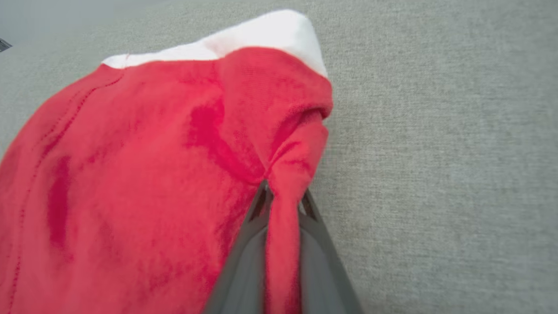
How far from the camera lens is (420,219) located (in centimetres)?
11.6

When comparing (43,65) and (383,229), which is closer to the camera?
(383,229)

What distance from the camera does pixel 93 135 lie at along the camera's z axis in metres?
0.13

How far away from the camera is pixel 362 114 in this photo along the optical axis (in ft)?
0.47

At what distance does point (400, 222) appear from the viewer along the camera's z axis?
0.12 metres

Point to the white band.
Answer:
(253, 35)

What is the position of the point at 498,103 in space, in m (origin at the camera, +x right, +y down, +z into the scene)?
(0.117, -0.028, 0.130)

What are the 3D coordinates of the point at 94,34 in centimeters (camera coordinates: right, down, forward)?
(-21.4, -14.3, 27.6)

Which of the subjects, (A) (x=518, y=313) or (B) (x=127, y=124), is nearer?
(A) (x=518, y=313)

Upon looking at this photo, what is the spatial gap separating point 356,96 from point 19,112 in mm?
338

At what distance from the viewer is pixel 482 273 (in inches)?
4.05

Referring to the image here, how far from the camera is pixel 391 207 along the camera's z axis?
0.12 meters

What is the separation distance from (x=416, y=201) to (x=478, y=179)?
31 mm

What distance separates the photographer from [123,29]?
10.28 inches

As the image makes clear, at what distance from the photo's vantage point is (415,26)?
165mm

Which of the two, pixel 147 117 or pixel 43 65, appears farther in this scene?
pixel 43 65

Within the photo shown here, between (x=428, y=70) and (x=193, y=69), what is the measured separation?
137 millimetres

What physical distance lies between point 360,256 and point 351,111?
80 mm
